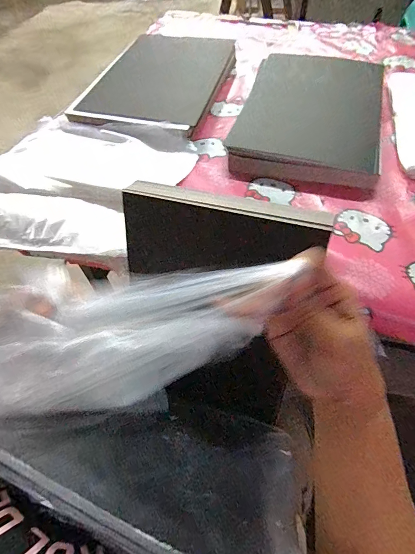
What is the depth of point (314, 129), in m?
0.611
